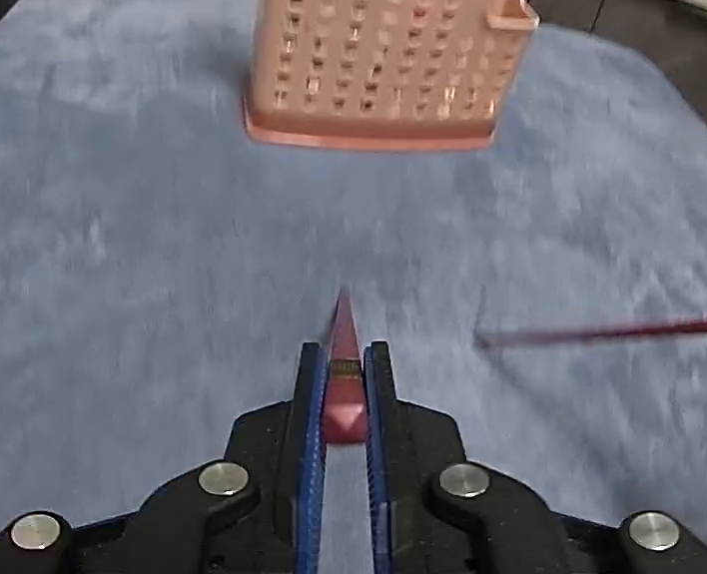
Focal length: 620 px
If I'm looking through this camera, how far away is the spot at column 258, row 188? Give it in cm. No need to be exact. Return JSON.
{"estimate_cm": 37}
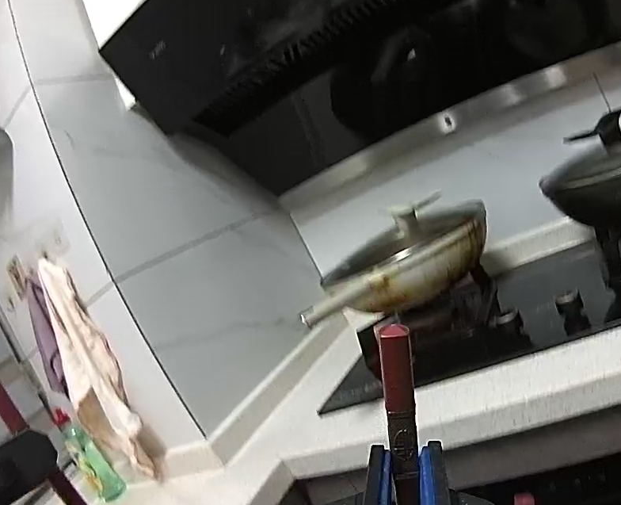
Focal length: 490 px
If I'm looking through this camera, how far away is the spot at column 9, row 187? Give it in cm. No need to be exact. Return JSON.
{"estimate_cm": 84}
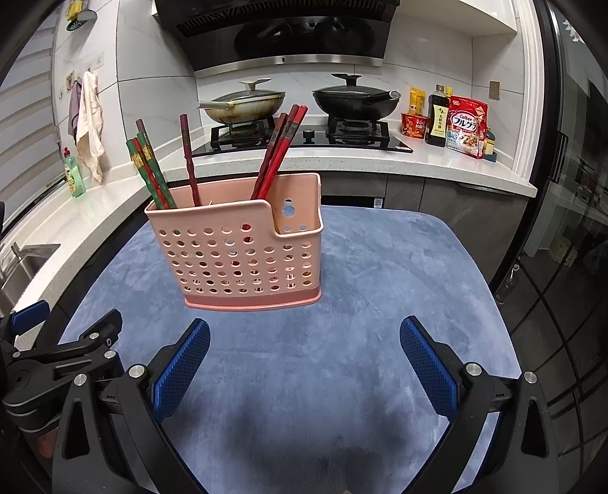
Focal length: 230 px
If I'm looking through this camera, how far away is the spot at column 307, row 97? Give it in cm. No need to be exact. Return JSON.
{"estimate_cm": 94}
